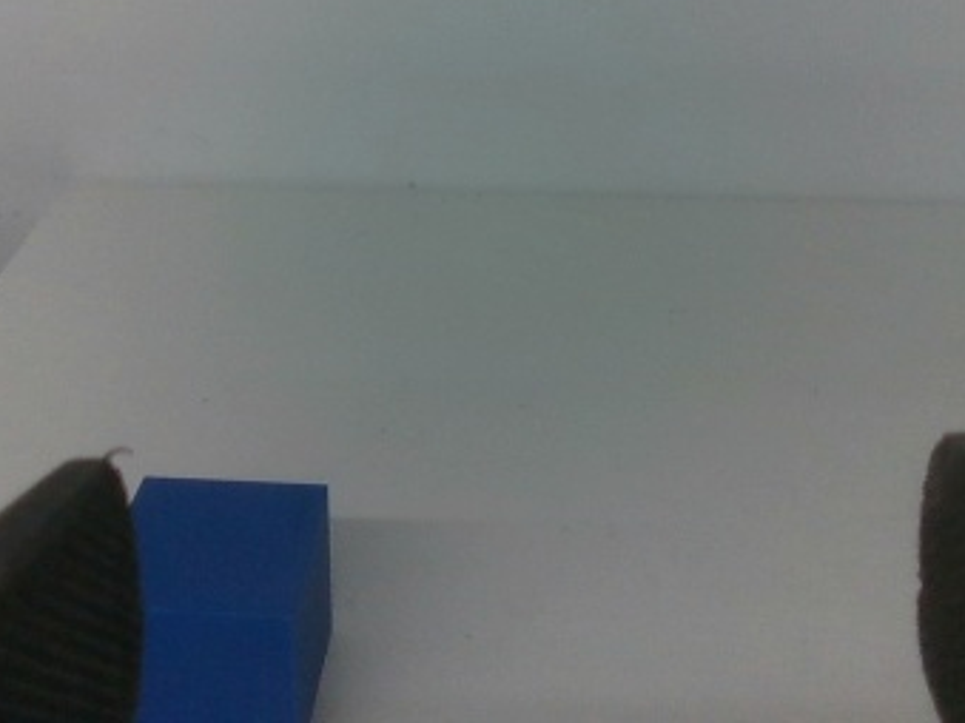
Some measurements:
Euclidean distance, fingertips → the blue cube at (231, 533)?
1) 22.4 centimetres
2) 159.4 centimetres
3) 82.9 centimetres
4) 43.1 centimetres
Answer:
1
